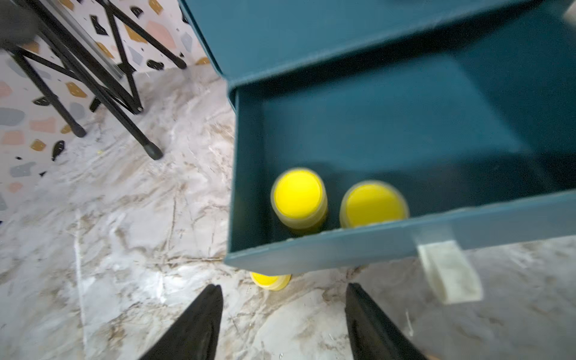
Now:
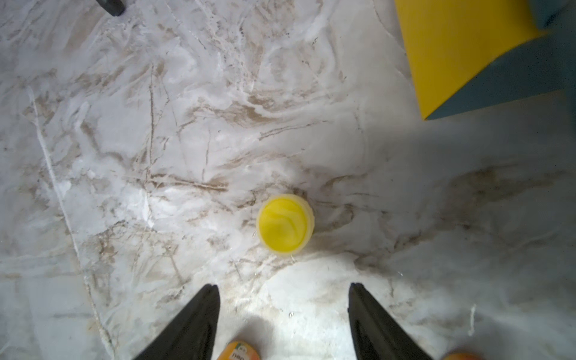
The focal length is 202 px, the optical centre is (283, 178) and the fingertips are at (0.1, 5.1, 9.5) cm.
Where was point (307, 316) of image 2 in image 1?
[294, 353]
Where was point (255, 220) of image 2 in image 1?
[248, 278]
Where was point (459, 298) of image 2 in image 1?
[396, 306]
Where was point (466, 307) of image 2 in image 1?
[402, 312]
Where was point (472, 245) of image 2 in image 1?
[392, 266]
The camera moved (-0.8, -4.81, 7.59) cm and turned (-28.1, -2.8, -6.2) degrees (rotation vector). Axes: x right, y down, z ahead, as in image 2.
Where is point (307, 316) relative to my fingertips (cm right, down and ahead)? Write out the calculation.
Match in image 1: (294, 353)
Lens distortion: small
Without the rotation = (294, 353) rotated by (28.1, 2.8, 6.2) degrees = (290, 225)
Disparity in y = 225 - 316 = -91 px
Pixels from centre = 225 - 178 = 47 px
Depth = (focal length · move down - pixels from centre · move ahead) / disparity = (202 · (-4.81) - 47 · 7.59) / (-91) = (-971.62 - 356.73) / (-91) = -1328.35 / (-91) = 14.6 cm
Right of the camera ≈ 1.8 cm
Down from the camera ≈ 9.3 cm
From the fingertips = (right, down, depth) - fingertips = (1.8, 9.3, 14.6) - (0.1, 5.1, 9.5) = (1.7, 4.2, 5.1) cm
Would closing now pinch that exact spot? no
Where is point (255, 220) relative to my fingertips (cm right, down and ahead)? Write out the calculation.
Match in image 1: (248, 278)
Lens distortion: small, but non-square pixels can throw off triangulation
Depth by eye ≈ 15.8 cm
Right of the camera ≈ -2.2 cm
Down from the camera ≈ 3.0 cm
From the fingertips = (right, down, depth) - fingertips = (-2.2, 3.0, 15.8) - (0.1, 5.1, 9.5) = (-2.3, -2.1, 6.3) cm
Would closing now pinch that exact spot? no
